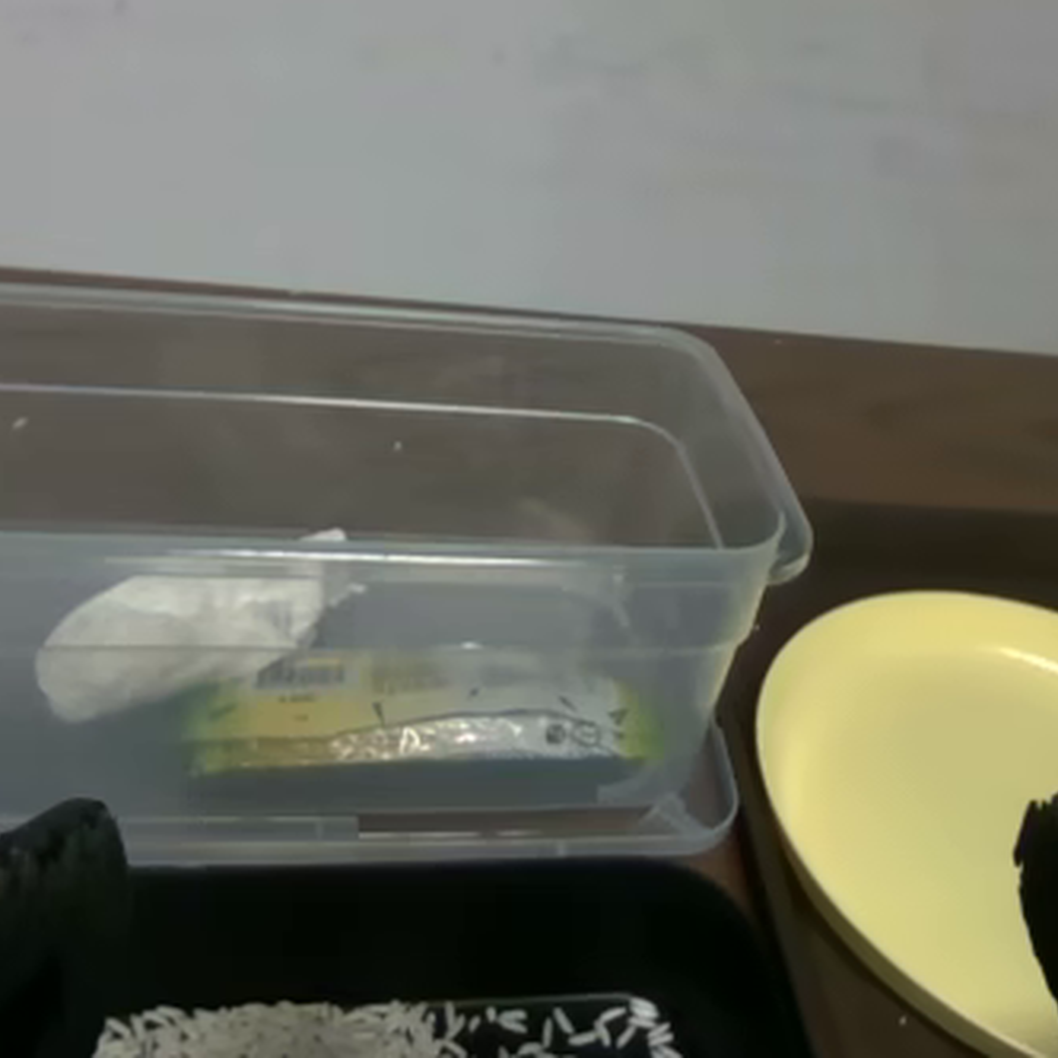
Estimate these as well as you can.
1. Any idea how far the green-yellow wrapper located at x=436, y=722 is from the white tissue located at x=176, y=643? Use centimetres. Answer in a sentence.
The distance is about 7.1 cm.
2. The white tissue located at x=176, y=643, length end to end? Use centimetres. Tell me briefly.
Probably 7.3 cm.
